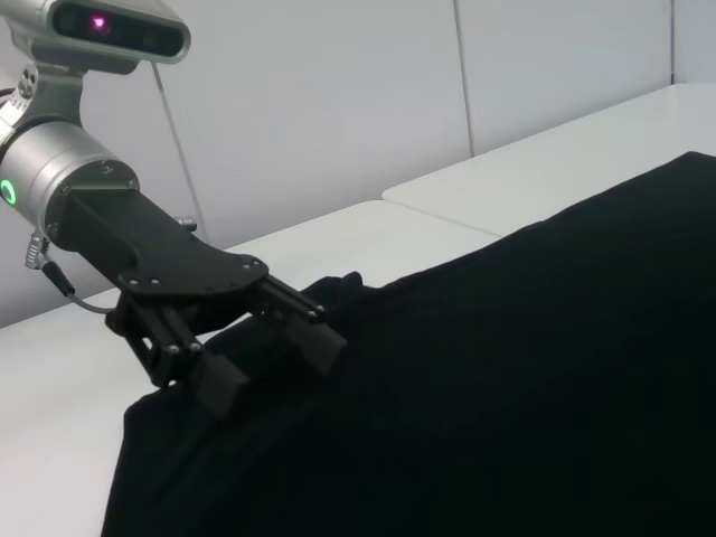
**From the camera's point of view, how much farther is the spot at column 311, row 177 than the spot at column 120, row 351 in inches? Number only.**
11.7

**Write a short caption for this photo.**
A robotic gripper hovers over black fabric on a white surface.

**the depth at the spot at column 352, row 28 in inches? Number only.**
33.7

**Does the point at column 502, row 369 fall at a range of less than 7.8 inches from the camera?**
No.

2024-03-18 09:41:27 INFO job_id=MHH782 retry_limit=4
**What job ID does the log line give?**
The job ID in the log line is MHH782.

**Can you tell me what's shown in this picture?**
A silver and black robot gripper with a camera mounted above it reaches over a dark cloth spread on a white surface, with pale panels behind.

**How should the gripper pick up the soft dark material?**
Pinch a raised fold gently and lift slowly.

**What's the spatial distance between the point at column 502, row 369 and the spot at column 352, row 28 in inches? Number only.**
22.2

